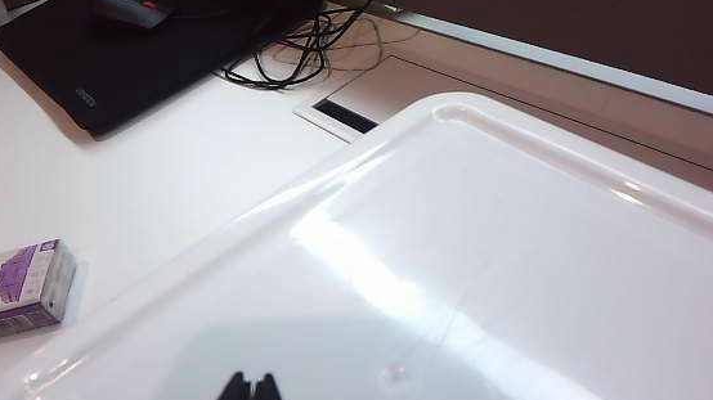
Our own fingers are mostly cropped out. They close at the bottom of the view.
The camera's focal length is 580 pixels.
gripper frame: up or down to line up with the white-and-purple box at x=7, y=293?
down
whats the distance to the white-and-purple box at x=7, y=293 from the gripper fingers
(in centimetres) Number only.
32.1
